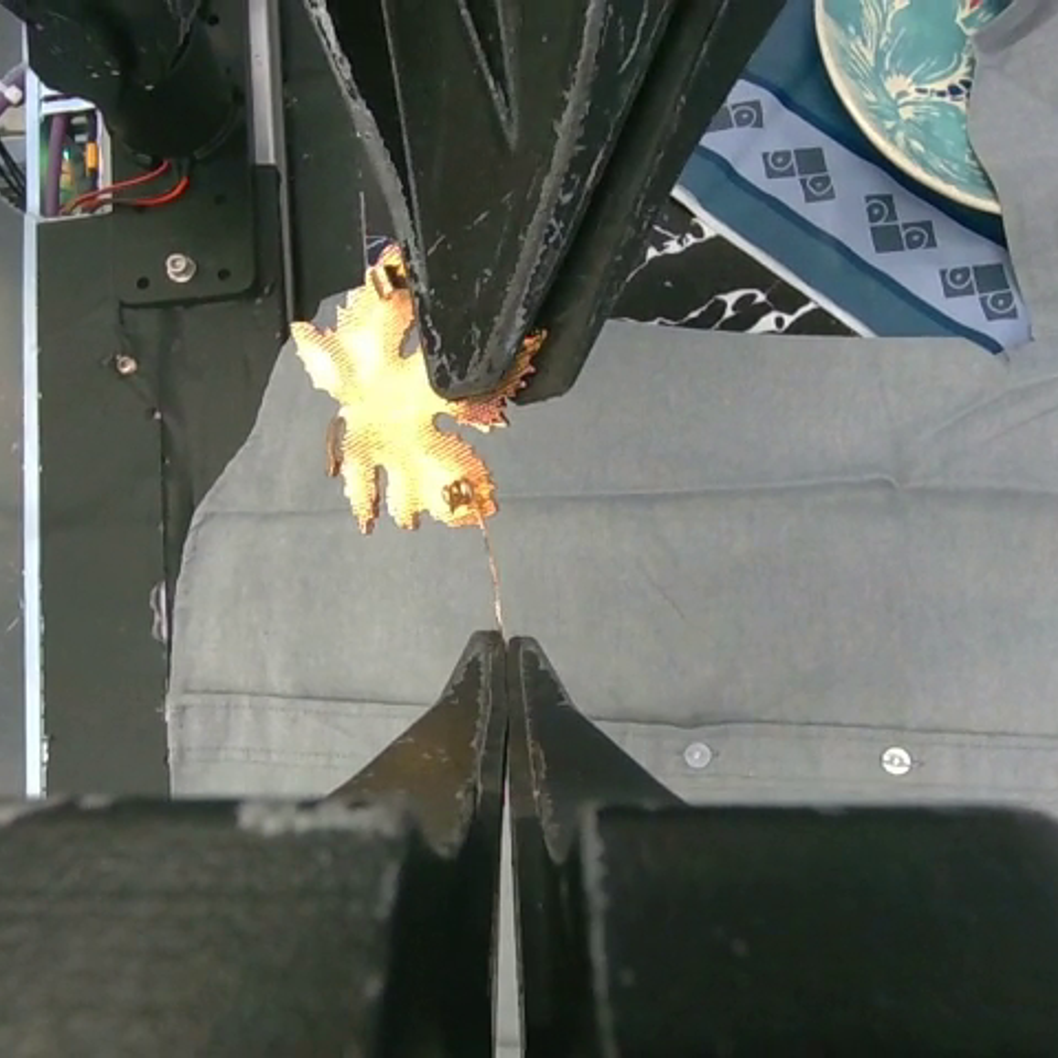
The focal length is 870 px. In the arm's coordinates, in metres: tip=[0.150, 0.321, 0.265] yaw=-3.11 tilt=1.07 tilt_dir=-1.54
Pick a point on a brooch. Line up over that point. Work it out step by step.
Brooch: pixel (393, 430)
Going straight down, the gripper lands at: (514, 687)
Offset right in the picture ≈ -0.018 m
Offset up in the picture ≈ 0.035 m
Picture right, in the arm's axes = (cos(yaw), sin(yaw)) = (cos(-3.11), sin(-3.11)) = (-1.000, -0.032)
Picture up, in the arm's axes = (-sin(yaw), cos(yaw)) = (0.032, -1.000)
Move = offset right × picture right + offset up × picture up = -0.018 × (-1.000, -0.032) + 0.035 × (0.032, -1.000) = (0.019, -0.034) m
Target = tip + move = (0.150, 0.321) + (0.019, -0.034) = (0.169, 0.287) m
Length of the move = √(0.019² + (-0.034)²) = 0.039 m
Already lined up (within 0.02 m)? 0.039 ≥ 0.02, so no
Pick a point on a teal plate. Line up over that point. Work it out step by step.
Teal plate: pixel (904, 89)
Going straight down, the gripper lands at: (514, 687)
Offset right in the picture ≈ 0.194 m
Offset up in the picture ≈ 0.289 m
Picture right, in the arm's axes = (cos(yaw), sin(yaw)) = (cos(-3.11), sin(-3.11)) = (-1.000, -0.032)
Picture up, in the arm's axes = (-sin(yaw), cos(yaw)) = (0.032, -1.000)
Move = offset right × picture right + offset up × picture up = 0.194 × (-1.000, -0.032) + 0.289 × (0.032, -1.000) = (-0.185, -0.295) m
Target = tip + move = (0.150, 0.321) + (-0.185, -0.295) = (-0.035, 0.026) m
Length of the move = √((-0.185)² + (-0.295)²) = 0.348 m
Already lined up (within 0.02 m)? 0.348 ≥ 0.02, so no
